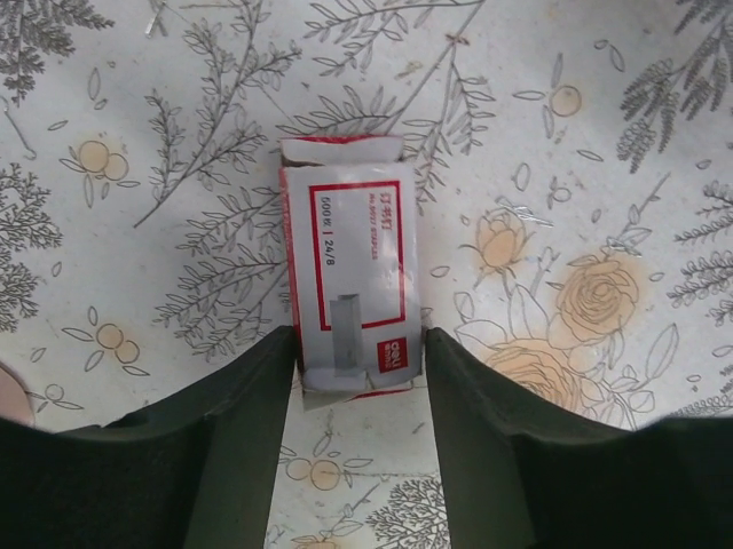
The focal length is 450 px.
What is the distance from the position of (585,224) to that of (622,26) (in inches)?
2.33

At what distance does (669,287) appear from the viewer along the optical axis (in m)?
0.147

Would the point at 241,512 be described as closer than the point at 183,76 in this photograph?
Yes

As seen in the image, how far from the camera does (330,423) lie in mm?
160

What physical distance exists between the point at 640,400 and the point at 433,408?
81 millimetres

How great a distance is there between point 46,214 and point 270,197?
0.248 ft

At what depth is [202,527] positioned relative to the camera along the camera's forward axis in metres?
0.070

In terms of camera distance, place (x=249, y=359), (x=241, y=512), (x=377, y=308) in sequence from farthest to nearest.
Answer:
(x=377, y=308), (x=249, y=359), (x=241, y=512)

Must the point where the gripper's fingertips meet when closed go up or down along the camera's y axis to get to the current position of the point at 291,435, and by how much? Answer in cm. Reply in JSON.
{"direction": "down", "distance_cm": 3.7}

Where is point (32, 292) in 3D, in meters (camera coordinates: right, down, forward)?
(-0.116, 0.004, 0.152)

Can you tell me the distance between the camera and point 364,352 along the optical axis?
133mm

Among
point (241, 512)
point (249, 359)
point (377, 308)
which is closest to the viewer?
point (241, 512)

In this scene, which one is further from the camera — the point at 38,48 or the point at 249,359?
the point at 38,48

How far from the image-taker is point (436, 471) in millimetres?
163

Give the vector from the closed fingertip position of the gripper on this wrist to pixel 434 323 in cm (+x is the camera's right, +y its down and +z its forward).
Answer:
(2.6, -0.4, 0.2)

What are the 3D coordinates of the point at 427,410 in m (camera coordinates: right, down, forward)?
(0.021, 0.046, 0.158)

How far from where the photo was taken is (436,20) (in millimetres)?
132

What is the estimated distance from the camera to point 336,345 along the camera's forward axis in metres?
0.132

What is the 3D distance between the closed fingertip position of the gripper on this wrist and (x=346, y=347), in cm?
1.7

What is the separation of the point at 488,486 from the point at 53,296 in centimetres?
15.3

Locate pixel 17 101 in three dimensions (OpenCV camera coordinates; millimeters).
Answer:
(-111, -57, 139)

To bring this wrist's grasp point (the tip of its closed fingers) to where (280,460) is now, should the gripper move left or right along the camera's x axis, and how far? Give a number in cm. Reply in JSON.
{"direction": "left", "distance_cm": 2.9}

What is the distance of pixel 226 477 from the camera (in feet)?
0.256

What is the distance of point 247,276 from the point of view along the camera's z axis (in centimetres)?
14.9

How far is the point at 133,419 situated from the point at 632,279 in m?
0.149

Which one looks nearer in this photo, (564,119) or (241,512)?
(241,512)

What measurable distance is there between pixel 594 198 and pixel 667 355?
0.061 m
